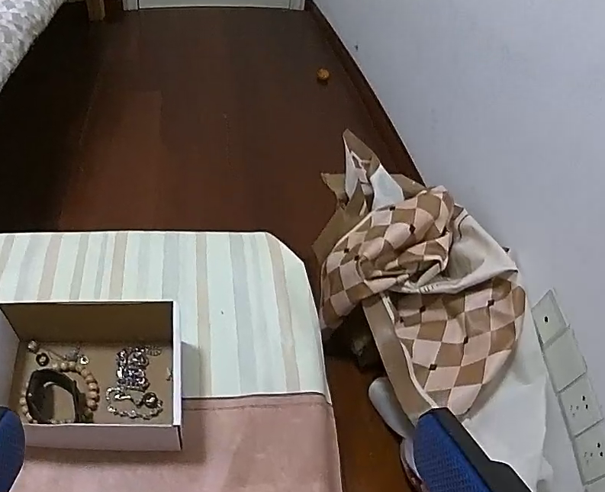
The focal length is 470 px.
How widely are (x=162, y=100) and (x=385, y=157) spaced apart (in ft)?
2.540

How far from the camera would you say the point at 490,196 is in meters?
0.988

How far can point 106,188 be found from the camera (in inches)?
47.43

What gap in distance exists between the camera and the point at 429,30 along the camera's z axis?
116.5cm

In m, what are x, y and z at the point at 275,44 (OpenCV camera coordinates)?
(-0.090, -0.886, 1.942)

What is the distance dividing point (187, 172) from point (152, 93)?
470 mm

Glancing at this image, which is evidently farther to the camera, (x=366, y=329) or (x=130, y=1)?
(x=130, y=1)

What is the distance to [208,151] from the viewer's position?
4.483 ft

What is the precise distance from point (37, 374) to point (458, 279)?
73.0 cm

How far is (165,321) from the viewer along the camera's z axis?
42.4 cm

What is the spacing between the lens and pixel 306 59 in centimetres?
187.5

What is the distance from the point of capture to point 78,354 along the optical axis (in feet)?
1.377

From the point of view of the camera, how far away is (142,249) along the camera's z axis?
0.523 metres

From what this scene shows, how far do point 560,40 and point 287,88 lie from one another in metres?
1.140

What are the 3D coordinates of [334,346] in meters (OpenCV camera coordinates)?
(0.071, 0.211, 0.984)

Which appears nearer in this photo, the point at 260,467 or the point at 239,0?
the point at 260,467

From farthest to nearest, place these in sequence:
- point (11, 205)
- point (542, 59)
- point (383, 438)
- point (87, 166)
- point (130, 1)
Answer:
point (130, 1), point (87, 166), point (11, 205), point (383, 438), point (542, 59)

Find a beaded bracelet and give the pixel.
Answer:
(89,384)
